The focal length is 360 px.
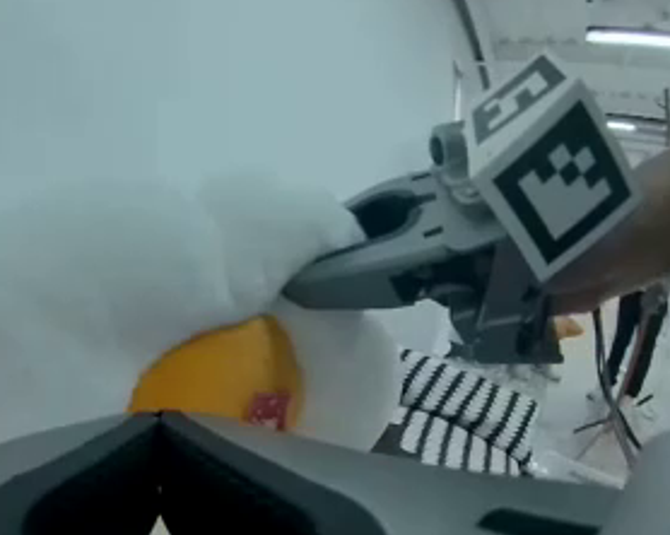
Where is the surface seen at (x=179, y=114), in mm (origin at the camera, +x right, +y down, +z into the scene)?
(-241, -261, 541)

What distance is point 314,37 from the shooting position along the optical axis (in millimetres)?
902

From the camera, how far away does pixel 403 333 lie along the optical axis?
1692 mm

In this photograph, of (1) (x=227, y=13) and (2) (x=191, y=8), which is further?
(1) (x=227, y=13)

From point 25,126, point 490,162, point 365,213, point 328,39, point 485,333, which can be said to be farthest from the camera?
point 328,39

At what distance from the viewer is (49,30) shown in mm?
313

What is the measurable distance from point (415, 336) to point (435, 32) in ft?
5.823

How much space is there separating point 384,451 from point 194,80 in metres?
1.035

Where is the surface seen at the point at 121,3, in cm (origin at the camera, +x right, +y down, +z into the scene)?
(-27.7, -40.6, 40.1)

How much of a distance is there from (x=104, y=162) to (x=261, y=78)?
1.407ft

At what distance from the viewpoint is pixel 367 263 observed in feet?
0.658

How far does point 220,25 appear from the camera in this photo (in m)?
0.592

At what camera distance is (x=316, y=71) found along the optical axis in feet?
3.054

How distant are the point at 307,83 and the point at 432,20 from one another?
1.737 m

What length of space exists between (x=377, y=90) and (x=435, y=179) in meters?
1.234

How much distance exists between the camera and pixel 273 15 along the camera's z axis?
73.3 cm

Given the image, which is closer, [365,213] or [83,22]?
[365,213]

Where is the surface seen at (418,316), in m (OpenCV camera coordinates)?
(0.354, 0.206, 1.665)

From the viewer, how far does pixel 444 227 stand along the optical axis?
19.8cm

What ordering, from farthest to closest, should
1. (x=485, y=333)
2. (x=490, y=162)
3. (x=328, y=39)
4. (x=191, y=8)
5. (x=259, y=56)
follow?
1. (x=328, y=39)
2. (x=259, y=56)
3. (x=191, y=8)
4. (x=485, y=333)
5. (x=490, y=162)

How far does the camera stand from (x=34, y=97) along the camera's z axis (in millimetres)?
317

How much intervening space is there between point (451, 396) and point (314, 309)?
116.2 centimetres
